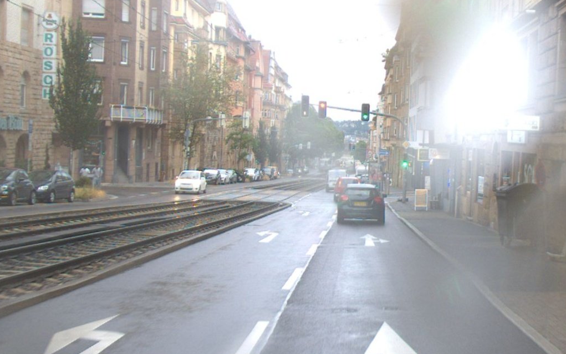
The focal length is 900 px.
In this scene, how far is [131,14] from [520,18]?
52.7 meters

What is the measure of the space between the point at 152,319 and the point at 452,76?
3817cm

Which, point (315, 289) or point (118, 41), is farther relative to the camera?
point (118, 41)

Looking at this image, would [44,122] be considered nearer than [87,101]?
No

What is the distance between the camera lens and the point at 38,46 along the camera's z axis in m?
52.5

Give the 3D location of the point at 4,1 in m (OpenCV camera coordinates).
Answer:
(-14.13, -8.52, 47.71)

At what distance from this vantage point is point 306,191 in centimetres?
6723

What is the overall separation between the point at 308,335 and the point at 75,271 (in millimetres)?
6703

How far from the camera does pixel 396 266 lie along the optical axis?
1549 centimetres

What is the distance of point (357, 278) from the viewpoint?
1366 centimetres

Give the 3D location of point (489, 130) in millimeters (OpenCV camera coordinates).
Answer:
(7293, -1577, 31050)

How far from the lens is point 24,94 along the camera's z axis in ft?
170

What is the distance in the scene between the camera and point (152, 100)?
79.1 metres

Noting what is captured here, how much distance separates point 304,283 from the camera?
13.2 meters

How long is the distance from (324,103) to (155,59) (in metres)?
27.2

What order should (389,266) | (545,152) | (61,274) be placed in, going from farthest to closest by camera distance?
(545,152), (389,266), (61,274)

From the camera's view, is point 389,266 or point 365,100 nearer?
point 389,266

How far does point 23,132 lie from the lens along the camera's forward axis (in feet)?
169

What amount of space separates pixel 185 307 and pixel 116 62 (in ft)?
211

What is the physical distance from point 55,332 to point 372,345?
10.2 ft

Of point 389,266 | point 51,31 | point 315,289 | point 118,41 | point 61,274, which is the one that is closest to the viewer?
point 315,289

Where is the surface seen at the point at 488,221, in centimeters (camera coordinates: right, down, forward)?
(708, 147, 3037)

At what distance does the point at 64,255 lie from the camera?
17.4m
